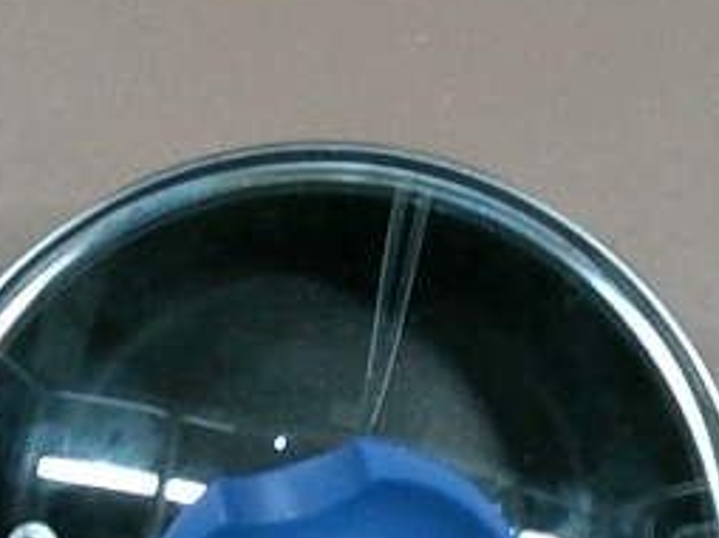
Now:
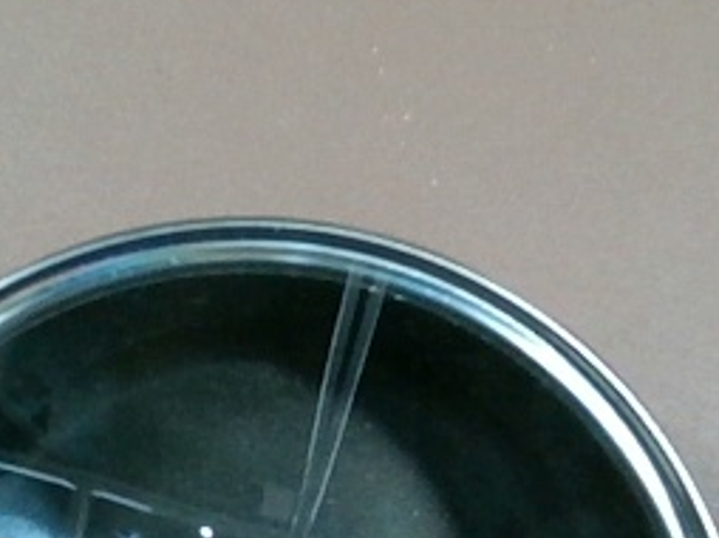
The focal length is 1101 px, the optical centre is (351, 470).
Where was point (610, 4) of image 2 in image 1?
out of view
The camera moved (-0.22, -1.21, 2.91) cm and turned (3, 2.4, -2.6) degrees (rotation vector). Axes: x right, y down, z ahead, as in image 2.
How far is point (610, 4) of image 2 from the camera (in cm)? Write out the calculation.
Match in image 1: out of view, so can't triangulate
Estimated depth ≈ 27.8 cm
